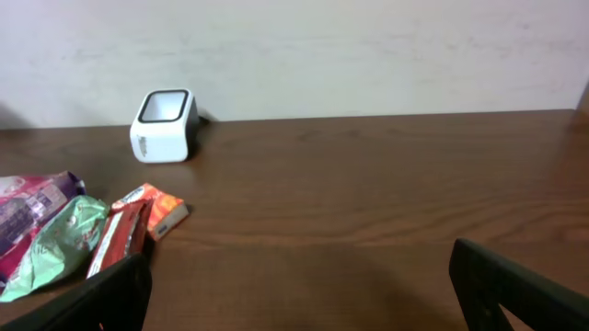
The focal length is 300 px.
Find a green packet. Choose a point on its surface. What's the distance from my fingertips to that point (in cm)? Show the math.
Where the fingertips would meet: at (291, 273), depth ≈ 9.5 cm
Green packet: at (64, 243), depth ≈ 29.9 cm
Ahead = object depth - fingertip depth = 29.9 - 9.5 = 20.4 cm
Right of the fingertips ≈ -22.9 cm
Down from the fingertips ≈ 4.5 cm
Distance = sqrt(ahead^2 + right^2 + down^2) = sqrt(20.4^2 + (-22.9)^2 + 4.5^2) = 31.0 cm
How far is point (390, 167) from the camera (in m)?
0.442
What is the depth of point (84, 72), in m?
0.570
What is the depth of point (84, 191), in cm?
37.1
